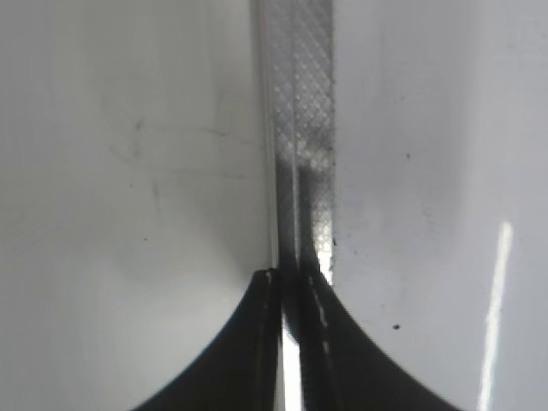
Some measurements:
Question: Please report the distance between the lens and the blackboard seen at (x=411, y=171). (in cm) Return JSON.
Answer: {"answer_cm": 11.4}

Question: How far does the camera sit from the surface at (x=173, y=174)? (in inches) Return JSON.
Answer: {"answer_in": 4.4}

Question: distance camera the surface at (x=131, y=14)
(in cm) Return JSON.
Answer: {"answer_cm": 10.0}

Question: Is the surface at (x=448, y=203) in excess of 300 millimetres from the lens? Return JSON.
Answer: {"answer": false}

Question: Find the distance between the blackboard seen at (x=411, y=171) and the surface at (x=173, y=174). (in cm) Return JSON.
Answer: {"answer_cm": 6.4}

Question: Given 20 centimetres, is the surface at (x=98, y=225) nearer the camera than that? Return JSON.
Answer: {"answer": true}

